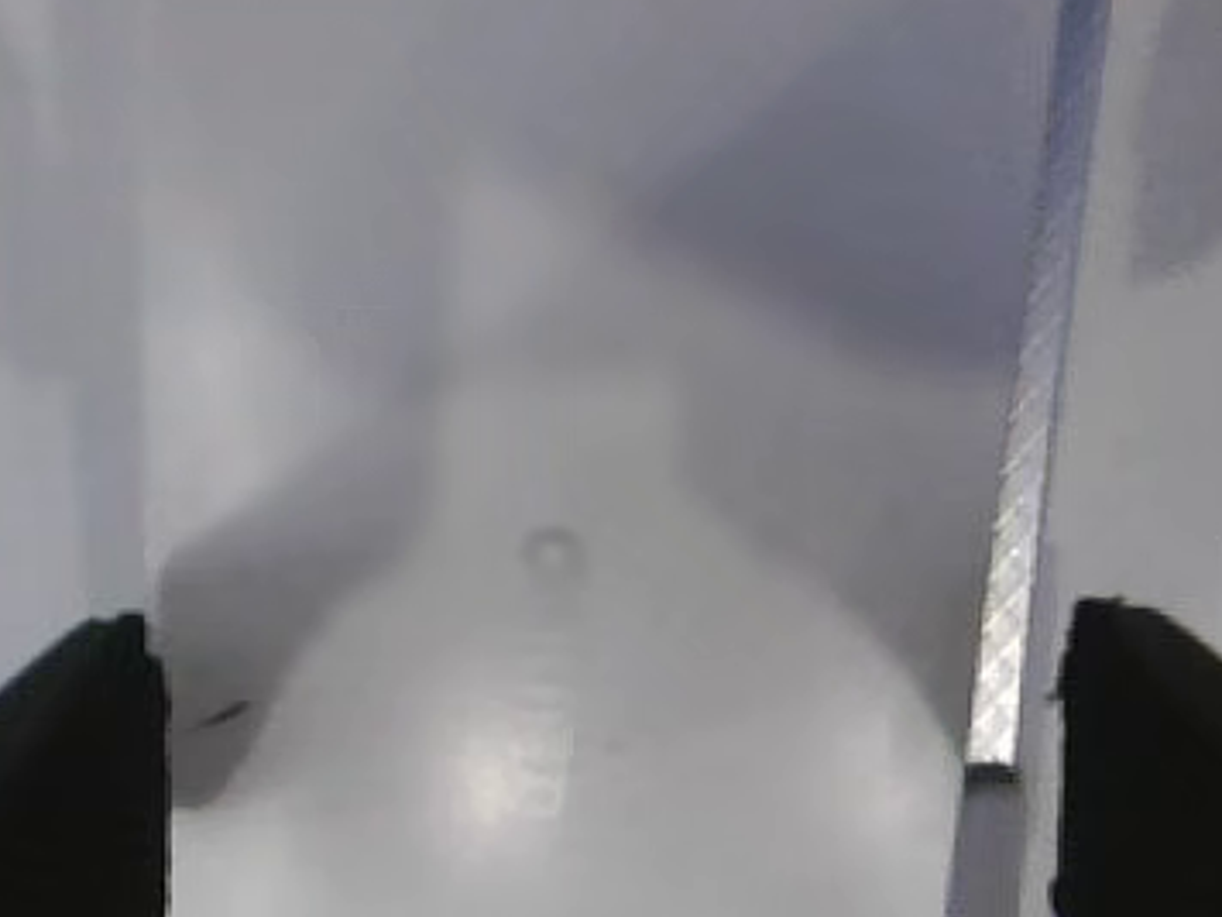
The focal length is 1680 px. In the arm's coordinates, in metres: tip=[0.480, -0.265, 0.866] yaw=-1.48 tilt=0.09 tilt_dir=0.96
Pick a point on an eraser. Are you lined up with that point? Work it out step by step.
Eraser: at (581, 290)
Going straight down, the gripper lands at: (606, 681)
Gap right in the picture ~ -0.001 m
Gap up in the picture ~ 0.030 m
Picture right, in the arm's axes = (cos(yaw), sin(yaw)) = (cos(-1.48), sin(-1.48)) = (0.091, -0.996)
Picture up, in the arm's axes = (-sin(yaw), cos(yaw)) = (0.996, 0.091)
Move = gap right * picture right + gap up * picture up = -0.001 * (0.091, -0.996) + 0.030 * (0.996, 0.091) = (0.030, 0.004) m
New position = tip + move = (0.480, -0.265) + (0.030, 0.004) = (0.510, -0.261) m
Distance to move = sqrt(0.030**2 + 0.004**2) = 0.030 m
Lined up (within 0.02 m)? 0.030 >= 0.02, so no
